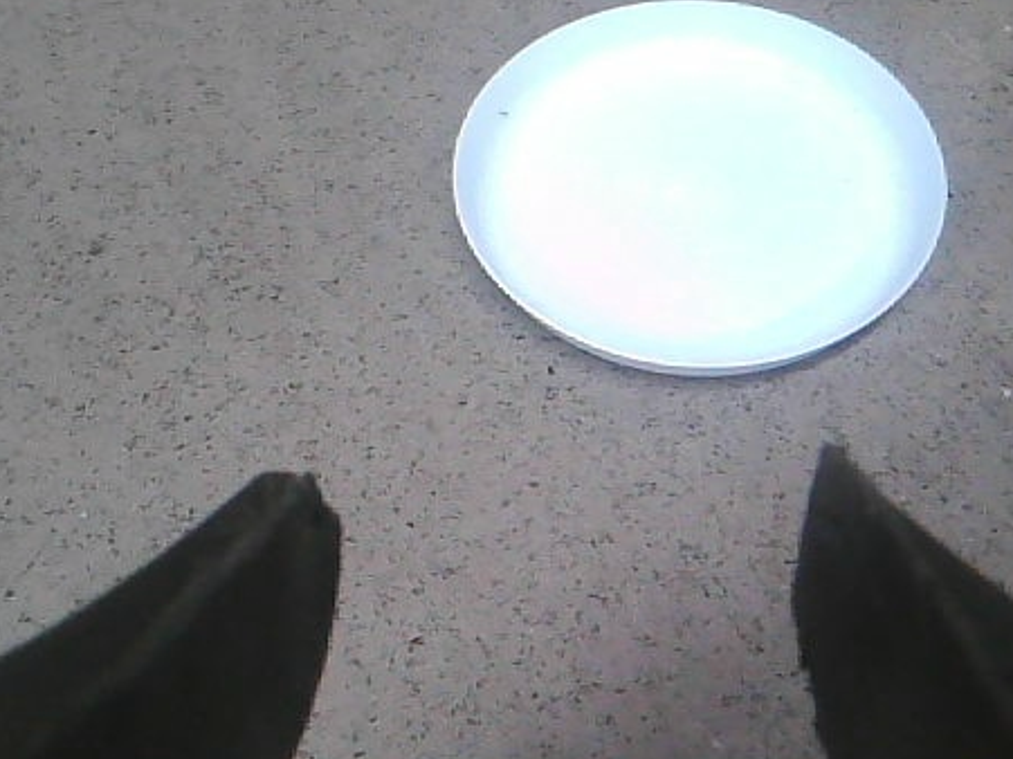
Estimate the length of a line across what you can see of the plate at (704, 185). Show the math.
Actual span ≈ 18.1 cm
Opposite edges: (454, 187), (944, 187)
Span in the image = 944 − 454 = 490 px
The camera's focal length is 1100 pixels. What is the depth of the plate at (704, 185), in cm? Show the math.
Depth = focal length × actual span ÷ span in the image = 1100 × 18.1 ÷ 490 = 40.6 cm
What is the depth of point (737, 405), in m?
0.373
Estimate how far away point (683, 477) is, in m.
0.359
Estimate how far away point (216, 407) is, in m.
0.379
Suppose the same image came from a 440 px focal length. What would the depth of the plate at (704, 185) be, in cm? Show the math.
Depth = focal length × actual span ÷ span in the image = 440 × 18.1 ÷ 490 = 16.3 cm
